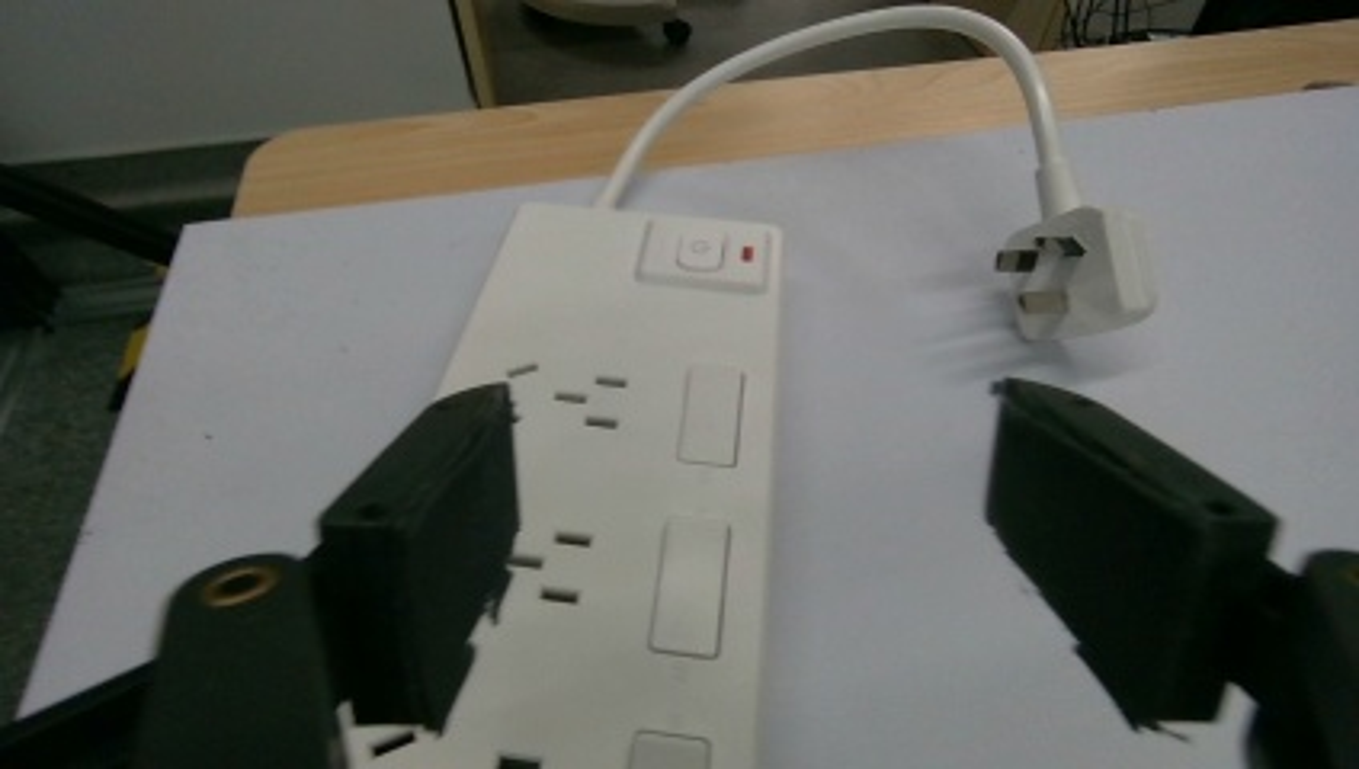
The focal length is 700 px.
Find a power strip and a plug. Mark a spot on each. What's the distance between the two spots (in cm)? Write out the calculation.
Power strip: at (626, 315), depth ~ 19.4 cm
Plug: at (1078, 257), depth ~ 20.1 cm
Difference across the image ~ 13.2 cm
Depth difference = 20.1 - 19.4 = 0.7 cm
Distance = sqrt(difference across the image**2 + depth difference**2) = sqrt(13.2**2 + 0.7**2) = 13.2 cm
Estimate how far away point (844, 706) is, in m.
0.156
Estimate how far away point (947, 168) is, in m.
0.285
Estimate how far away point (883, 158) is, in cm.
28.8
